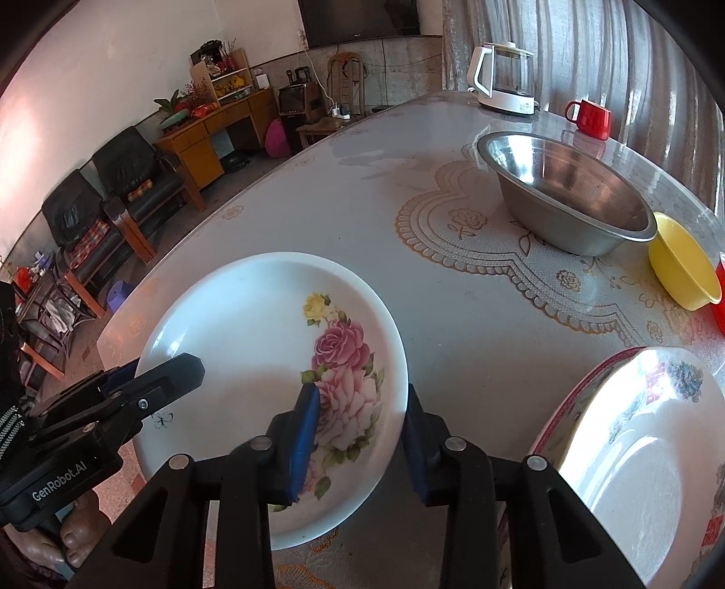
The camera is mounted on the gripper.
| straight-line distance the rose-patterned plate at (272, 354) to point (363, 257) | 9.5 cm |
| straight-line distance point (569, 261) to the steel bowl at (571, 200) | 8.7 cm |
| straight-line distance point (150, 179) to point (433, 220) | 265.6 cm |
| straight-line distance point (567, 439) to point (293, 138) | 276.3 cm |
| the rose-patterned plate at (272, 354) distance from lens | 15.3 cm |
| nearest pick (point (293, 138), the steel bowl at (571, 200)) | The steel bowl at (571, 200) |
